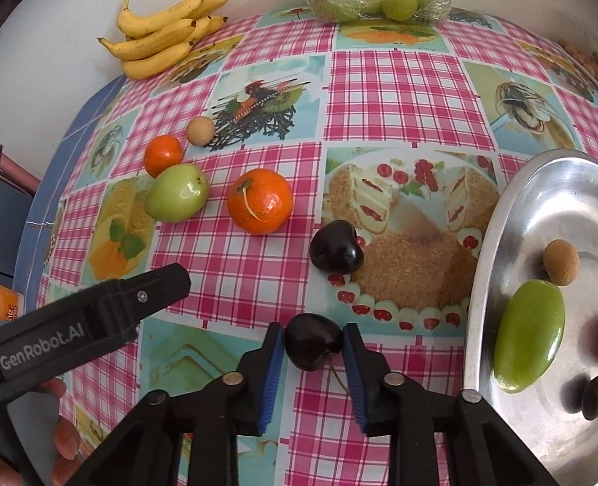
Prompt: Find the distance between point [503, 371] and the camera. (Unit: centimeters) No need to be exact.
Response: approximately 8 centimeters

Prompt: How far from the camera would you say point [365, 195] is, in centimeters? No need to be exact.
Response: approximately 15 centimeters

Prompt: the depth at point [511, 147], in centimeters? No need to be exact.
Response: approximately 13 centimeters

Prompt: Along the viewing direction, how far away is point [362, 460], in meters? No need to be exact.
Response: approximately 0.10 meters

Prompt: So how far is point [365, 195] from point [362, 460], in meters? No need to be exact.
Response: approximately 0.15 meters

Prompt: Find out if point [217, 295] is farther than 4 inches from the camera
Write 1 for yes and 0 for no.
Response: 1

